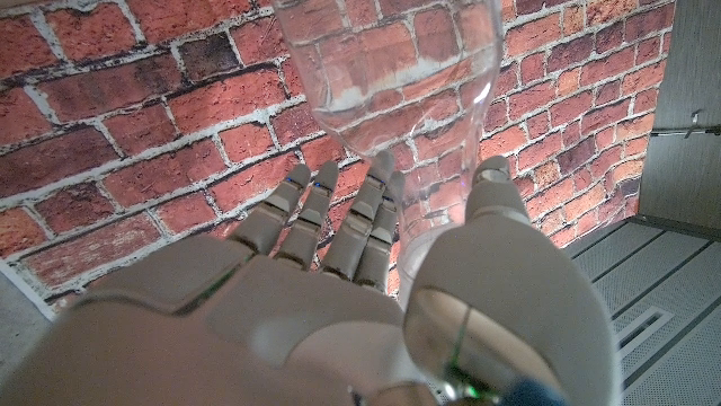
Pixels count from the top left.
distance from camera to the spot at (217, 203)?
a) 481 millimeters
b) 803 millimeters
a
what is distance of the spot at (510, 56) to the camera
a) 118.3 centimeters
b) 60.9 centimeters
b
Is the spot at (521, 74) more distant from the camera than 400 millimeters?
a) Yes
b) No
a
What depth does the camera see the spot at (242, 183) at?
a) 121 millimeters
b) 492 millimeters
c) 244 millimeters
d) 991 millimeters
b
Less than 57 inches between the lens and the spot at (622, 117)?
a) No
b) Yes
b
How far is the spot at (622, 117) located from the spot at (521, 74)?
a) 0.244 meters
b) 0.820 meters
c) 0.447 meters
c
